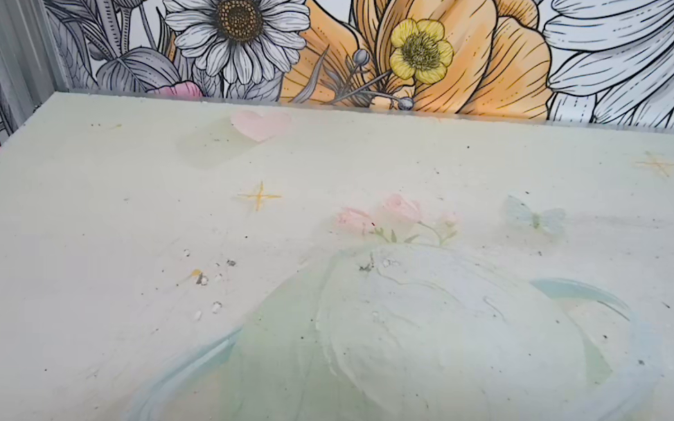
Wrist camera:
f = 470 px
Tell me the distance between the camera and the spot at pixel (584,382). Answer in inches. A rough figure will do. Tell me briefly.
Roughly 9 inches from the viewpoint.

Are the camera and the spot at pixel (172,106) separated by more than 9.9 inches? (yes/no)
Yes.

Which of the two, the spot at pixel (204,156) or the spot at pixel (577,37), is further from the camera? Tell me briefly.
the spot at pixel (577,37)

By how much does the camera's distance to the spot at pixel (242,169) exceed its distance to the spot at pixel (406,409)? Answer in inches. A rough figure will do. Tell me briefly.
Close to 5 inches.

